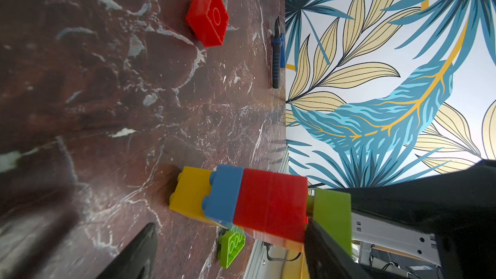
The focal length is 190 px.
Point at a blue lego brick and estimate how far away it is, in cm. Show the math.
Pixel: (226, 179)
Opposite edges: (210, 191), (237, 197)
Apparent size = sqrt((237 - 210)^2 + (197 - 191)^2) = 28 px
Physical size ≈ 1.8 cm
Depth = focal length * physical size / apparent size = 190 * 1.8 / 28 = 12.2 cm
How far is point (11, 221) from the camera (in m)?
0.07
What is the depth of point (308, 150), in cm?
77.3
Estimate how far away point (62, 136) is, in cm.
8.6
